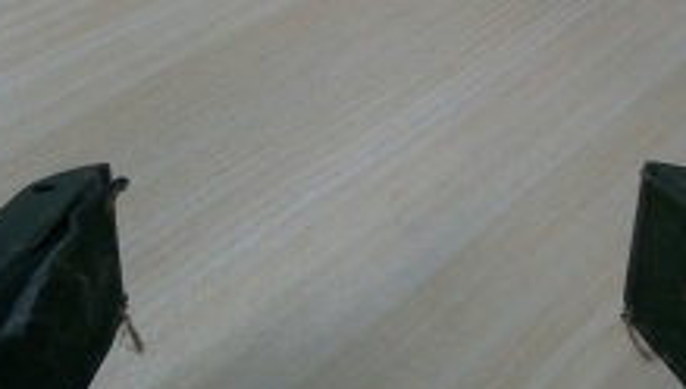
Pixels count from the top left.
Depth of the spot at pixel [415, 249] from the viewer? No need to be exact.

The z-distance from the camera to the spot at pixel [415, 249] is 16 centimeters.

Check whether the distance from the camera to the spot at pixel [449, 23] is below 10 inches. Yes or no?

Yes.

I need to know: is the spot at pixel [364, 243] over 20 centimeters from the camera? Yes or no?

No.

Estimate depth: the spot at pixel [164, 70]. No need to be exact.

The spot at pixel [164, 70] is at a depth of 17 centimeters.

